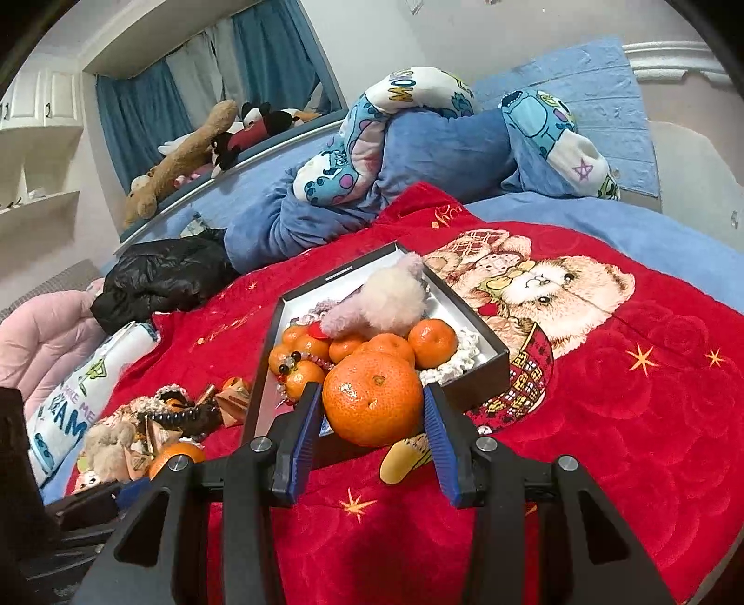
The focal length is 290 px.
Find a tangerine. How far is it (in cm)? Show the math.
Location: (373, 393)
Edges: (322, 399), (423, 399)
Size in pixels = 423 - 322 = 101 px
True size ~ 4.0 cm
Depth = focal length * true size / size in pixels = 290 * 4.0 / 101 = 11.5 cm
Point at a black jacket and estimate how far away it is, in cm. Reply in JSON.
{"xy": [163, 276], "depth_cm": 75.7}
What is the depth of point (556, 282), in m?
0.249
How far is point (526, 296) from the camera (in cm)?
25.4
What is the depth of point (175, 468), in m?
0.060
